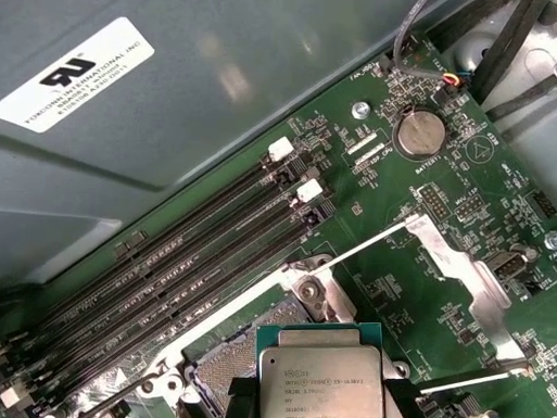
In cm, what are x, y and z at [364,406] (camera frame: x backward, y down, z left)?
(-13.7, 6.4, -2.8)

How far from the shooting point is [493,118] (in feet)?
0.651

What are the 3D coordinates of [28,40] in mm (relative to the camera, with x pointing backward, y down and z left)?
(-68, -26, 39)

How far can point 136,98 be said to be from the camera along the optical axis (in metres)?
0.103

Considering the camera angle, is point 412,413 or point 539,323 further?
point 539,323

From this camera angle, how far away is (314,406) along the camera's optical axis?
0.452 ft

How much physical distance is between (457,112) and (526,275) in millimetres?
75

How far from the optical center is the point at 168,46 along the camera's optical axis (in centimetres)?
9.2

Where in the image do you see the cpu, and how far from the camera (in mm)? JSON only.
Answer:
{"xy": [320, 402], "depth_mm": 138}

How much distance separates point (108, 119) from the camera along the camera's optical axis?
0.105m

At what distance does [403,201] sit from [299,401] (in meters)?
0.094

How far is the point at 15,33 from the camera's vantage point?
0.212ft

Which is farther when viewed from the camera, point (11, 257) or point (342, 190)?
point (342, 190)

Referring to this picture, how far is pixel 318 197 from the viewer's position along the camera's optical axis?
186mm

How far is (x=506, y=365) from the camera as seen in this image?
7.01 inches

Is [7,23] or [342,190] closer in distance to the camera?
[7,23]

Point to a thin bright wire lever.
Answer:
(368, 243)

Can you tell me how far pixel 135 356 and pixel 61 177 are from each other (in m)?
0.103

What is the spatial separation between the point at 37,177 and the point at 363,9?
0.365 feet
